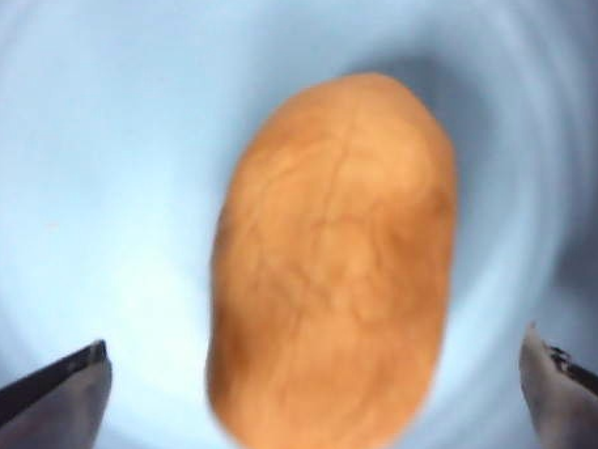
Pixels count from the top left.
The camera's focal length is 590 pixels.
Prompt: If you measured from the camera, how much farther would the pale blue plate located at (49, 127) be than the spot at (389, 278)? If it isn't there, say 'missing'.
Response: 5.7 centimetres

